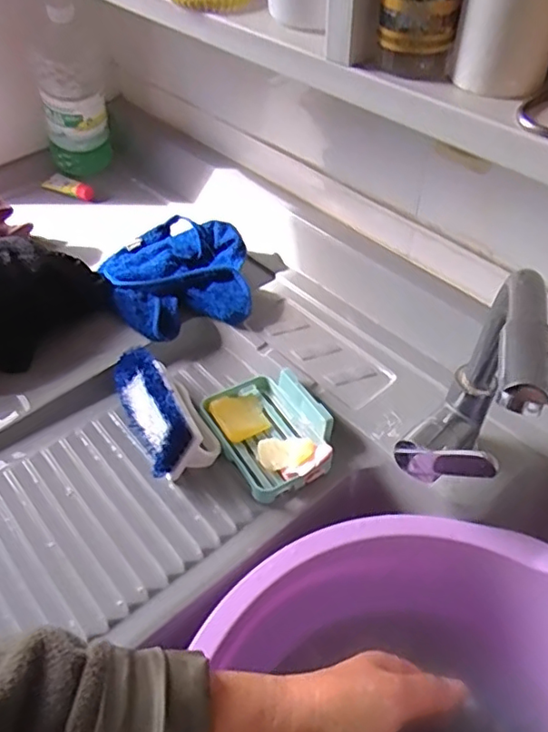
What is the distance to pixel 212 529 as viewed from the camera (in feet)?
1.83

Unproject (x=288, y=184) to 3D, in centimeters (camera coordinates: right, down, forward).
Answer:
(1.9, -24.9, 80.9)

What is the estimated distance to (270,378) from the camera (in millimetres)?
674

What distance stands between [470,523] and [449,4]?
1.427ft

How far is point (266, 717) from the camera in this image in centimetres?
33.3

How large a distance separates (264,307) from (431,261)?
212 millimetres

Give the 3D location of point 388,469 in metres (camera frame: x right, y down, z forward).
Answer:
(0.119, 0.107, 0.610)

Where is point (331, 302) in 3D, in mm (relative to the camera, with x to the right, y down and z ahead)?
(75, -82, 762)

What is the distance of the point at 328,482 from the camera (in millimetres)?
607

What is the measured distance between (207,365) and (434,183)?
1.095ft

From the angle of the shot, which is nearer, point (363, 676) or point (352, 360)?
point (363, 676)

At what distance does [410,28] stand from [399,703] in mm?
380

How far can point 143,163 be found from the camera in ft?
3.16

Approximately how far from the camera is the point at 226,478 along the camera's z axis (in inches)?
23.69

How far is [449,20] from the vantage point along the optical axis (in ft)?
0.97

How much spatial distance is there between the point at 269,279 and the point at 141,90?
55.9 centimetres

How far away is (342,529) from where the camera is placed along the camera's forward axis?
55.1 centimetres

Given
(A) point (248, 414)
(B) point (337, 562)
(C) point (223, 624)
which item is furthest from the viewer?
(A) point (248, 414)

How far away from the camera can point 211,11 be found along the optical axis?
1.325ft

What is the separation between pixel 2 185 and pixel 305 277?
560 millimetres

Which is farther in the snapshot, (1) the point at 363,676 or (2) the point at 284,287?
(2) the point at 284,287

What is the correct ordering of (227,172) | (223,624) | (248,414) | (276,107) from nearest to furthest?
(223,624), (248,414), (227,172), (276,107)
